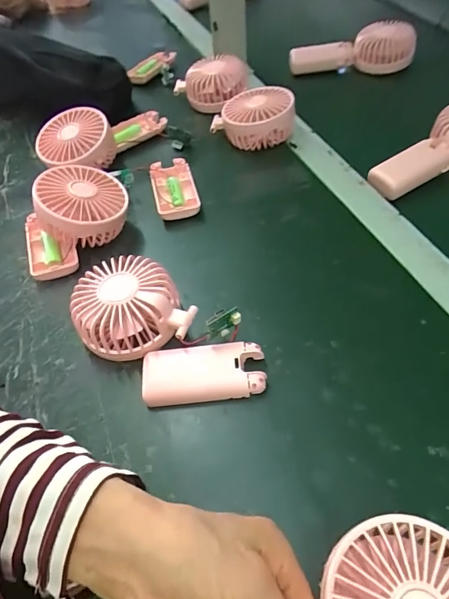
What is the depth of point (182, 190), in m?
0.457
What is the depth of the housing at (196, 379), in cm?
32.4
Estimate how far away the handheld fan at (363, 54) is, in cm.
64.9
